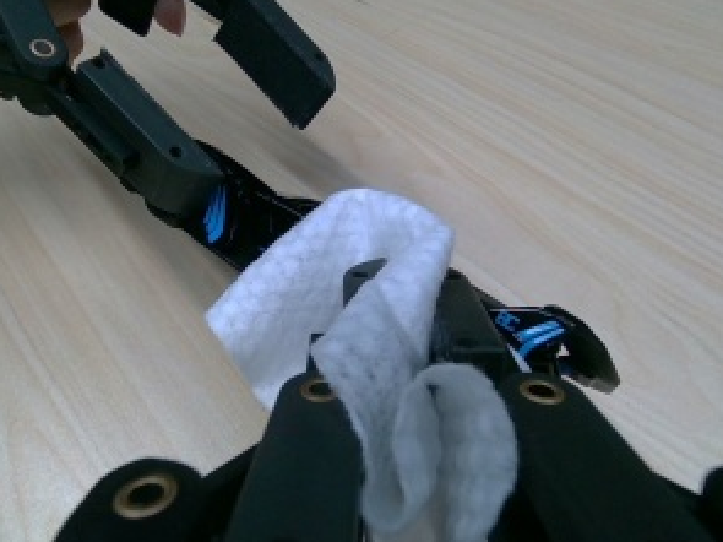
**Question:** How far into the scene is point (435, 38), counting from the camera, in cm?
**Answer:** 31.1 centimetres

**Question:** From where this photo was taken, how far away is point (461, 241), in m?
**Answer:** 0.213 metres

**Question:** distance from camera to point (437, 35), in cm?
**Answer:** 31.4 centimetres

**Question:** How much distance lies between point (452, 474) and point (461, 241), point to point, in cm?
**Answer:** 15.8 centimetres

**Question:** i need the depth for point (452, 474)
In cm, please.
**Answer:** 6.2 centimetres

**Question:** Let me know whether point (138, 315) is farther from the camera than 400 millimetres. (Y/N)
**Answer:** N

